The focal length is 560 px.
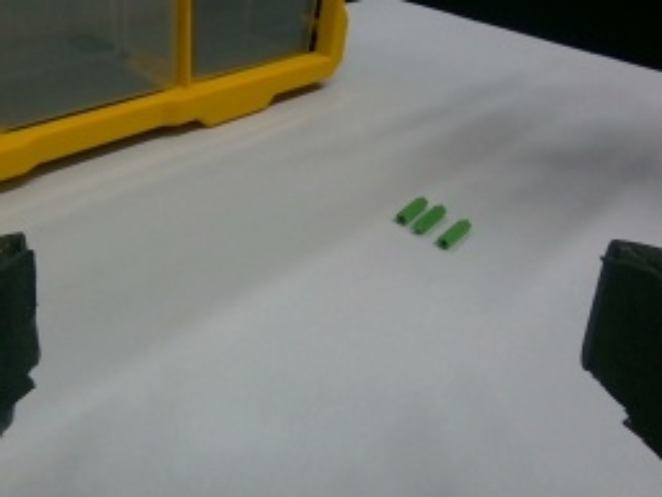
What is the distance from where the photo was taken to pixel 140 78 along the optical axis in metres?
0.296

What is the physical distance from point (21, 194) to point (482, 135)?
287 mm

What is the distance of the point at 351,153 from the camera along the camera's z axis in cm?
33.8

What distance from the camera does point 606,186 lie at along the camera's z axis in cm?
35.1

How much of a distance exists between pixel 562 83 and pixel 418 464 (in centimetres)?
41.5

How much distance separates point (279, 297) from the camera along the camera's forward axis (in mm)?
226

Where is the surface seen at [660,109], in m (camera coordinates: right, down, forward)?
(0.256, -0.110, 0.473)

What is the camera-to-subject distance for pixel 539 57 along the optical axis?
21.62 inches

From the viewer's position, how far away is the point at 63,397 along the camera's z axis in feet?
0.556

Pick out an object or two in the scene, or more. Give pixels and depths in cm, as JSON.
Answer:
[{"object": "pegs", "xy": [431, 225], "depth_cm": 28.5}]

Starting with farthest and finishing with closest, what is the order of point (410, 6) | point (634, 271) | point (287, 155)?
point (410, 6)
point (287, 155)
point (634, 271)

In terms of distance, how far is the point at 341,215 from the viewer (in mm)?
281

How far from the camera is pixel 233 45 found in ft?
1.107

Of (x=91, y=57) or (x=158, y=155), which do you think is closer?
(x=91, y=57)

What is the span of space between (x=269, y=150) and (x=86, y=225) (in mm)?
122

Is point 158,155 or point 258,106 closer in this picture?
point 158,155

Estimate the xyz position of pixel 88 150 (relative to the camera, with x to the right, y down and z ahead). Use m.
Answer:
(-0.134, -0.054, 0.293)

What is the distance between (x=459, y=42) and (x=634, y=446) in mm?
452
